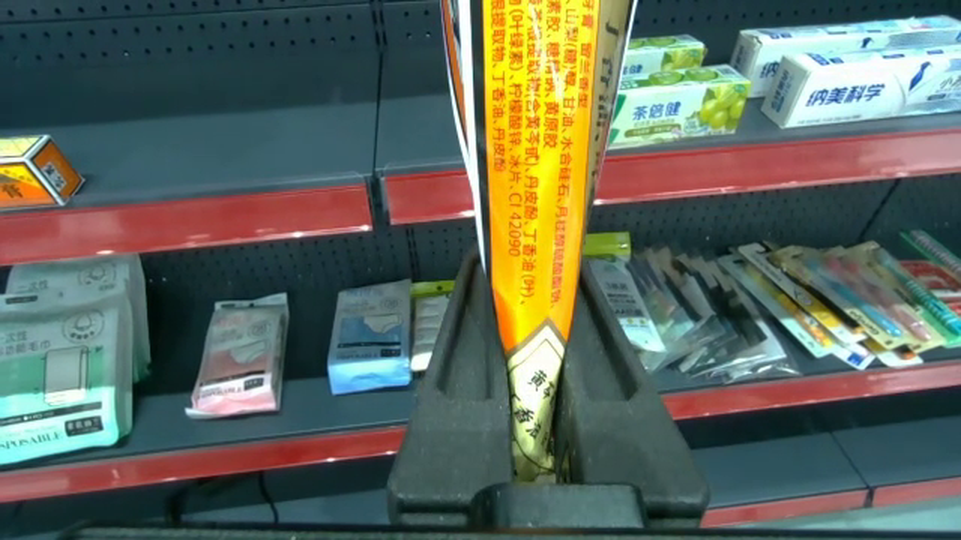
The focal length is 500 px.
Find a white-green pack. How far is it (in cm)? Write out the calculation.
Pixel: (65, 324)
Opposite edges: (66, 290), (66, 450)
Apparent span = 450 − 290 = 160 px
Actual span ≈ 23.3 cm
Depth = focal length × actual span / apparent span = 500 × 23.3 / 160 = 72.8 cm
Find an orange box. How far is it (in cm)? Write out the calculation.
Pixel: (41, 180)
Opposite edges: (36, 135), (43, 206)
Apparent span = √((43 − 36)² + (206 − 135)²) = 71 px
Actual span ≈ 5.6 cm
Depth = focal length × actual span / apparent span = 500 × 5.6 / 71 = 39.4 cm
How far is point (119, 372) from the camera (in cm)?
70.9
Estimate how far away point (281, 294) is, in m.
0.86
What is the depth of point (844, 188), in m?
0.88
